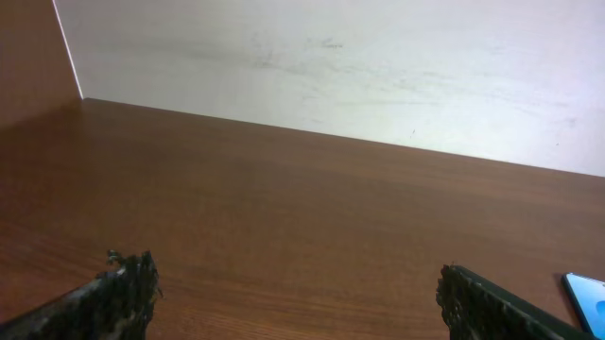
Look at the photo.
### The phone: lateral and vertical shift needed to align the TCP? Round it. Reply in plain English.
Go 0.30 meters right and 0.18 meters down.

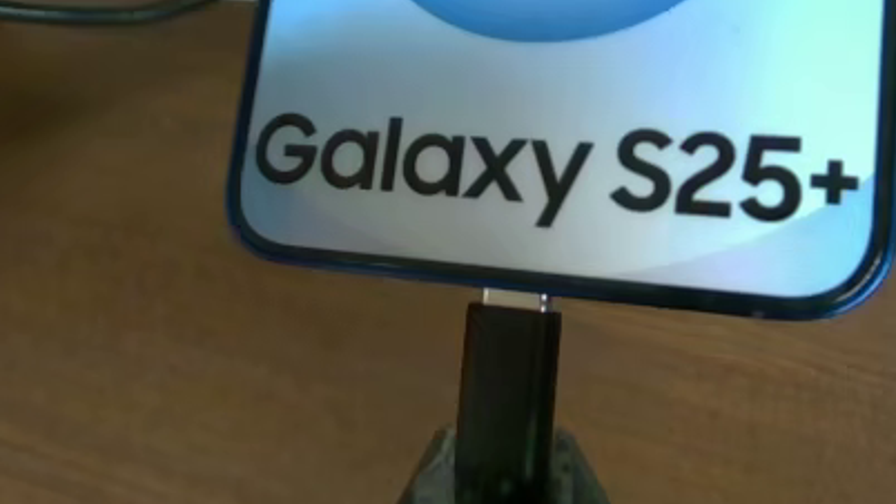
### The phone: lateral and vertical shift needed to align the TCP? Round it. Reply in plain English.
Go 0.01 meters right and 0.05 meters up.

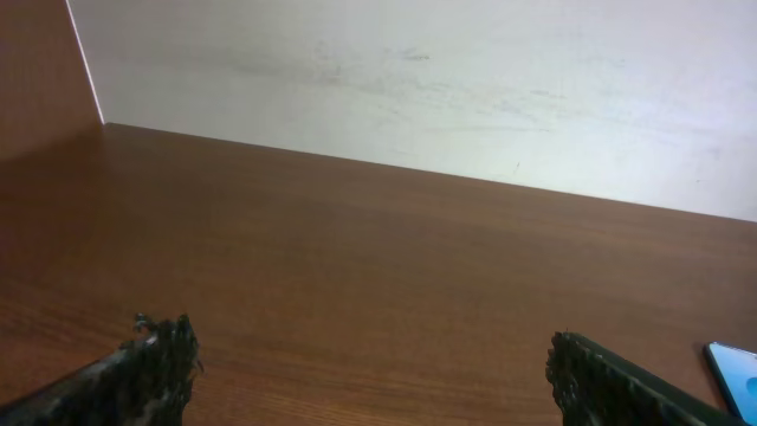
### The phone: lateral and vertical shift needed to align the TCP? Round it. Reply in plain English.
Go 0.30 meters right and 0.18 meters down.

